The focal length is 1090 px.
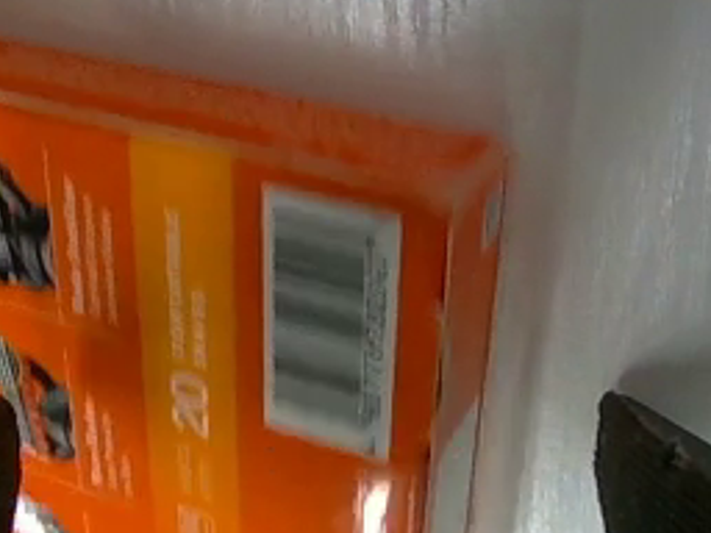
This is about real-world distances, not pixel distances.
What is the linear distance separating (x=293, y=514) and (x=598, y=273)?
5.4 cm

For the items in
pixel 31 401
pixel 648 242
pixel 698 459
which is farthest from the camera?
pixel 31 401

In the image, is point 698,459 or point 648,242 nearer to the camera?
point 698,459

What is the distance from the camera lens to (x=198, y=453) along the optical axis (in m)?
0.15

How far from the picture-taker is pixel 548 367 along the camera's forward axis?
15.2 centimetres

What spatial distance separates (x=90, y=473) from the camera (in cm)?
16.7

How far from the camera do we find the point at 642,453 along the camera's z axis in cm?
13.0

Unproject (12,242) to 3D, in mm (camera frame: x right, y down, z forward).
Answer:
(-48, -3, 151)

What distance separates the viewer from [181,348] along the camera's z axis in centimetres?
14.7

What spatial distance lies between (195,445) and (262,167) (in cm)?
4.6

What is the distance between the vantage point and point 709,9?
122 mm

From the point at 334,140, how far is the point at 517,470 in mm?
60

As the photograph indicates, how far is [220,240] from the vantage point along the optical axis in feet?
0.45

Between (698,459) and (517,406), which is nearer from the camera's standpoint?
(698,459)

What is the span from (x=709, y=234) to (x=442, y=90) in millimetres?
38

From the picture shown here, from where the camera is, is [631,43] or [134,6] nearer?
[631,43]

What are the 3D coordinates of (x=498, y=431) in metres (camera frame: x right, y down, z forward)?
(0.021, 0.024, 0.161)

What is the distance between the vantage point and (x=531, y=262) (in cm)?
14.6

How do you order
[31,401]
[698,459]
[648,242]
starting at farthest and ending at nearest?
1. [31,401]
2. [648,242]
3. [698,459]

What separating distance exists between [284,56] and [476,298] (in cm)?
4.2

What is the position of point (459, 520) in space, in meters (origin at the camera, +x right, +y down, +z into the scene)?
(0.015, 0.038, 0.163)

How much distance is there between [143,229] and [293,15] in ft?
0.11

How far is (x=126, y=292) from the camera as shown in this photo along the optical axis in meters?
0.15
